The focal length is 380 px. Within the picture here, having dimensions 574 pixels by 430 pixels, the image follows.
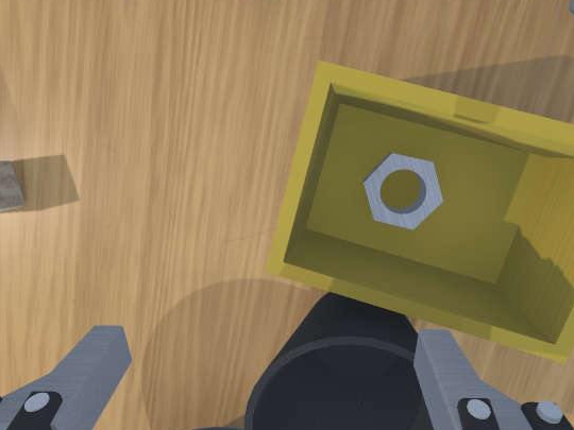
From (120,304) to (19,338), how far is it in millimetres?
80

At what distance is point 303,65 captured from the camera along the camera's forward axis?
18.9 cm

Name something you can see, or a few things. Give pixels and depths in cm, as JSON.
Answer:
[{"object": "cup", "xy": [343, 399], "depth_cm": 19.3}, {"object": "bin", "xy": [492, 222], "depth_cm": 18.1}, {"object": "nut", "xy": [416, 208], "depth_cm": 17.3}]

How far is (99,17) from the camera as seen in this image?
0.671 ft

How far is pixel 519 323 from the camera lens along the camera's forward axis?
139 mm

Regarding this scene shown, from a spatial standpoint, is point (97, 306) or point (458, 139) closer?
point (458, 139)

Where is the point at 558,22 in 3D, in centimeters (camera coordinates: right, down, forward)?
(12.2, -8.6, 16.4)

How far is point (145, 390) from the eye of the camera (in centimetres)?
24.1

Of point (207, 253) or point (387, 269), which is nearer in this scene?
point (387, 269)

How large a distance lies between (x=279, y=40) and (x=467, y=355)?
0.192 meters

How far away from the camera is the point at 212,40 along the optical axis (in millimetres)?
195

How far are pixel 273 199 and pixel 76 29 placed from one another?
0.455ft

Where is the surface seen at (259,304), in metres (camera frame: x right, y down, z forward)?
(-0.015, 0.051, 0.216)

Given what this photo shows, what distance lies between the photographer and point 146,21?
200mm

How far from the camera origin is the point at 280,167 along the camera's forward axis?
20.0cm

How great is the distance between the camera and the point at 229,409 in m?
0.232

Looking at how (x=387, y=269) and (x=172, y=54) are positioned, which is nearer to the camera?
(x=387, y=269)

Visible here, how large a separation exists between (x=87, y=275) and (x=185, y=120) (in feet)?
0.374
